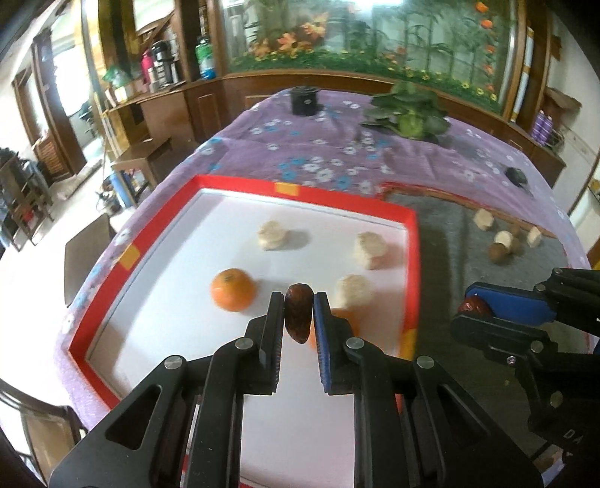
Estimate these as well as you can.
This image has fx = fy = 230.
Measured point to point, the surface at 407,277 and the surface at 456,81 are 144 cm apart.
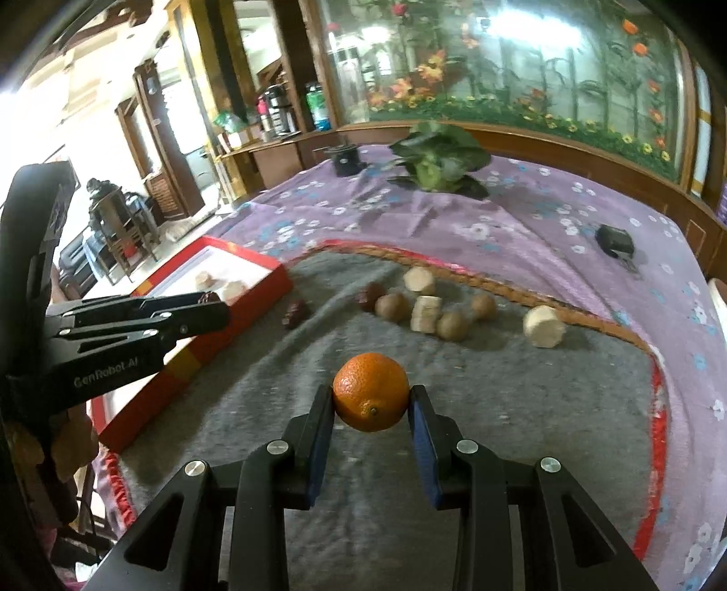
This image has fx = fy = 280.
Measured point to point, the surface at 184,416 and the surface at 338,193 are 42 cm apart.
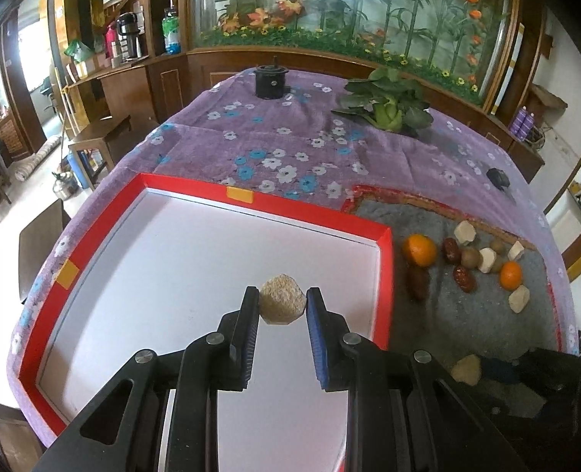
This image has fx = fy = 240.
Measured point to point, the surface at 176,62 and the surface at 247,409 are 149 cm apart.
